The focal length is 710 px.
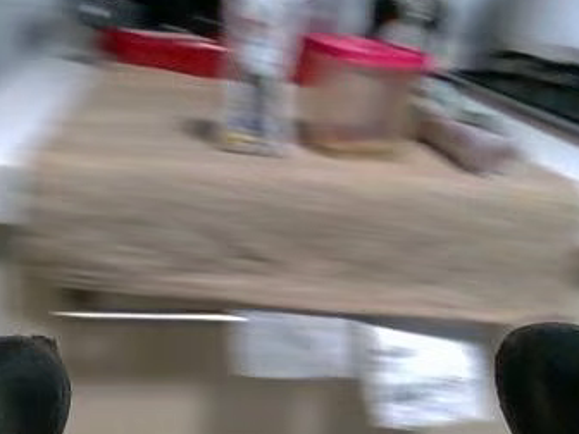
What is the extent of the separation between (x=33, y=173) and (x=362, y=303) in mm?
188

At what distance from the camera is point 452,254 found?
15.43 inches

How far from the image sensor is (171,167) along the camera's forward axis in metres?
0.37

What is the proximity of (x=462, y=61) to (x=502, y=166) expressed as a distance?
0.40 meters

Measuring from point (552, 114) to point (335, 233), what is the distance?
0.30 m

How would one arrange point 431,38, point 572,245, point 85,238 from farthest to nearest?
1. point 431,38
2. point 572,245
3. point 85,238

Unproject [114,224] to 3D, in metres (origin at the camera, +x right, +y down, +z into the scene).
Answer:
(-0.088, 0.004, 0.344)

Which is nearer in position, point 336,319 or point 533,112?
point 336,319

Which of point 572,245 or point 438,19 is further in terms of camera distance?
point 438,19

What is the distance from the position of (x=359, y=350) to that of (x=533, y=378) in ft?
0.99

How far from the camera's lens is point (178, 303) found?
0.38 metres

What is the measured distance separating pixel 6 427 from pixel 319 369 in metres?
0.32

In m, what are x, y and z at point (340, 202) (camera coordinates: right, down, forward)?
(0.026, -0.007, 0.374)

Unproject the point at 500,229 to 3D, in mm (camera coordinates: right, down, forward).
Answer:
(116, 8, 396)

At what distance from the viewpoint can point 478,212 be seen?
1.287 ft

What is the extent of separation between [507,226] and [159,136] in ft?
0.70

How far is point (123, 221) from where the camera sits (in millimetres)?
345

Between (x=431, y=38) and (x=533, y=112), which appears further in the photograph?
(x=431, y=38)

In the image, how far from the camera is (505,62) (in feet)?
2.60

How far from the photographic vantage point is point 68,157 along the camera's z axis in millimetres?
377

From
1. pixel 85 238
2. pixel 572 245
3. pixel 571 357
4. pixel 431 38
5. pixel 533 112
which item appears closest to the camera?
pixel 571 357

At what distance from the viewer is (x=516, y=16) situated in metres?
0.78

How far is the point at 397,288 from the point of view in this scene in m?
0.39
